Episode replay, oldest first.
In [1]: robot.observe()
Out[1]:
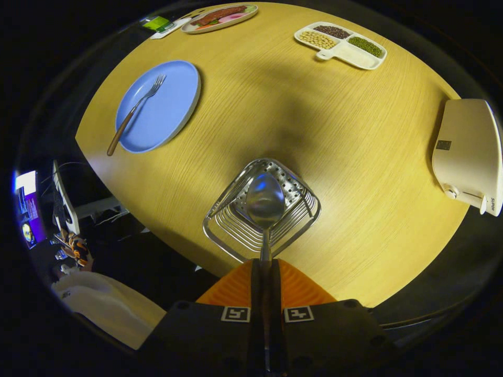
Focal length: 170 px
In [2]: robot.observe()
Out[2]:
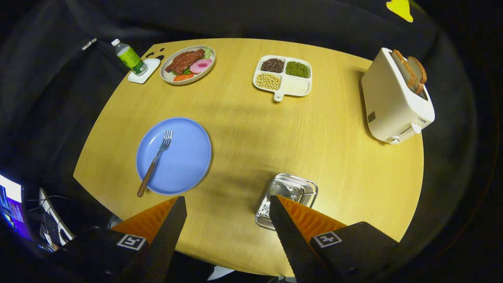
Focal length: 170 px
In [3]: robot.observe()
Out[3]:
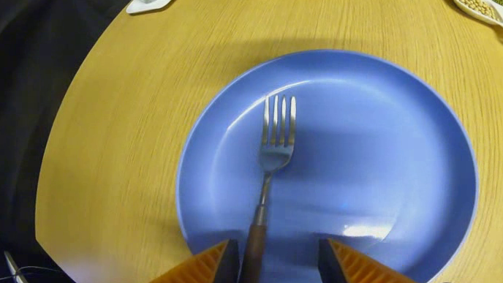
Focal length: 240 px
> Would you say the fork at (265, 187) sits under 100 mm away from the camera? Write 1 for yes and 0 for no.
0
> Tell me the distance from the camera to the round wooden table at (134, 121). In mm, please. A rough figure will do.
231 mm
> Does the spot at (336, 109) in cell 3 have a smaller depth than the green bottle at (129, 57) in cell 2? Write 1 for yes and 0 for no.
1
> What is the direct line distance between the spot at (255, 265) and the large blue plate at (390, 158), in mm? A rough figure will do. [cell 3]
119 mm
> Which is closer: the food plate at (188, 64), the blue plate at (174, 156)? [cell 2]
The blue plate
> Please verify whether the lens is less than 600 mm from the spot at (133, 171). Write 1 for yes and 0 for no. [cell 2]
1
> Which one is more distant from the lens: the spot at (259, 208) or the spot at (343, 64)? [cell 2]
The spot at (343, 64)
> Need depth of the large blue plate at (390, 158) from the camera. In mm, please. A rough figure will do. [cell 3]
140 mm
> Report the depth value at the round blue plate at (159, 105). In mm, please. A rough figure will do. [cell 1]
243 mm
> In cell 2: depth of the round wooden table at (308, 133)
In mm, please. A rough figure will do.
371 mm
